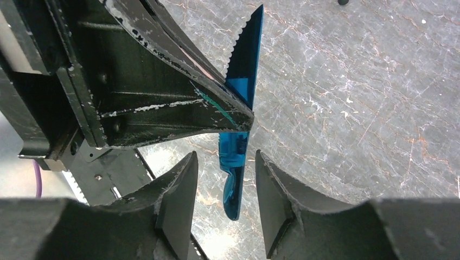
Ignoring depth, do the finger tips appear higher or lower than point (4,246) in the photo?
higher
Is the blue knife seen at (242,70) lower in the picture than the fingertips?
no
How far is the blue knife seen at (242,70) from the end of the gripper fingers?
roughly 0.056 metres
